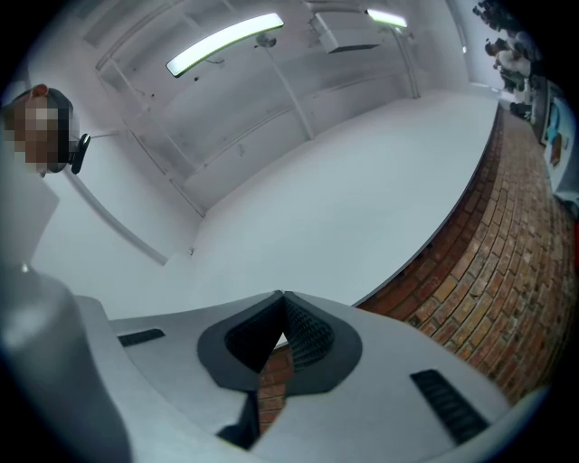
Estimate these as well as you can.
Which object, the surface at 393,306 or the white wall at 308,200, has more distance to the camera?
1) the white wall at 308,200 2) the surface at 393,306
1)
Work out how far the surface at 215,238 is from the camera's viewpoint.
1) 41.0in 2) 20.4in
1)
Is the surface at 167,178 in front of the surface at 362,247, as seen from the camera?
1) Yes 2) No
2)
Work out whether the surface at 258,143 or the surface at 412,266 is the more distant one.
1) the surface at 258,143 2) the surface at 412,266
1)
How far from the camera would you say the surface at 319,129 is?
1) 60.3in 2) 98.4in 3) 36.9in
1)
